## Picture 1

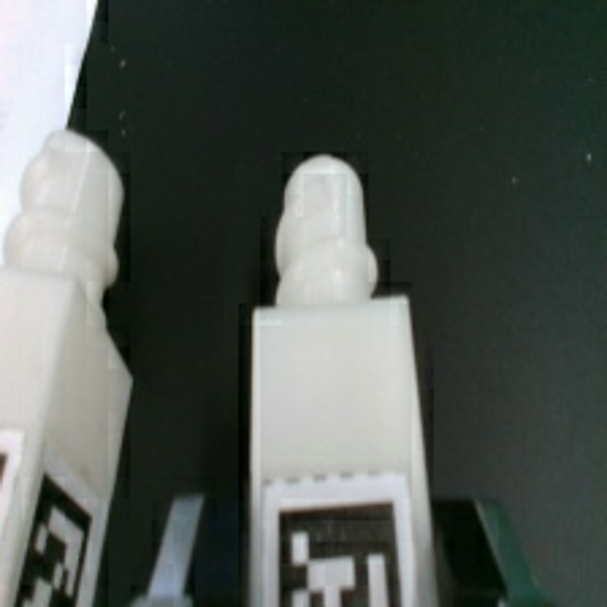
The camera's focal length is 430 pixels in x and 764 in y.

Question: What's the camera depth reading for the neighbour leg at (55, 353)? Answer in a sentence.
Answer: From the viewpoint of this photo, the neighbour leg at (55, 353) is 0.083 metres away.

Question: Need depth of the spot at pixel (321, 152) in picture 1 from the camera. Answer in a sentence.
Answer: The camera's distance to the spot at pixel (321, 152) in picture 1 comes out to 0.134 metres.

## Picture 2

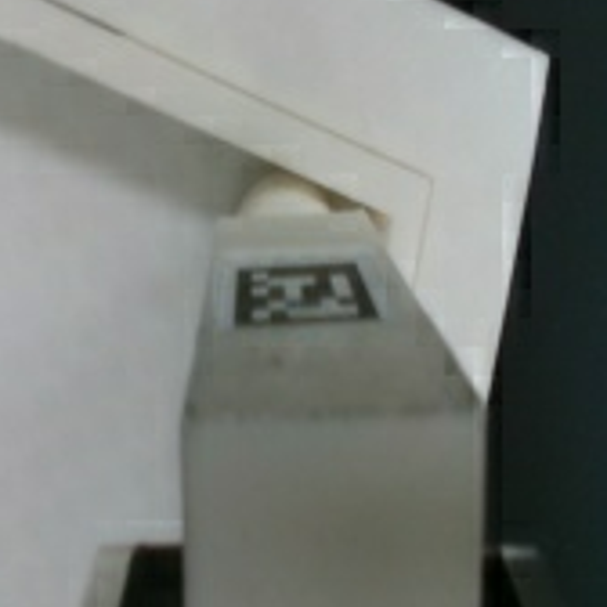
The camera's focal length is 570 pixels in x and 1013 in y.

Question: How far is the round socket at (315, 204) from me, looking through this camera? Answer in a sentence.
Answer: From the lens, the round socket at (315, 204) is about 0.130 metres away.

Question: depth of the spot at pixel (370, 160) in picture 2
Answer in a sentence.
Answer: In camera coordinates, the spot at pixel (370, 160) in picture 2 has a depth of 0.126 metres.

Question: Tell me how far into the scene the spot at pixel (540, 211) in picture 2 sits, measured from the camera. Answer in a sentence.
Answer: The spot at pixel (540, 211) in picture 2 sits 0.159 metres from the camera.

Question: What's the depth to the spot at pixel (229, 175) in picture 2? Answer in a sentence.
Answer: The photo places the spot at pixel (229, 175) in picture 2 at a depth of 0.150 metres.

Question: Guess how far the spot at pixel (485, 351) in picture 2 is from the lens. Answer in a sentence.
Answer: The photo places the spot at pixel (485, 351) in picture 2 at a depth of 0.131 metres.

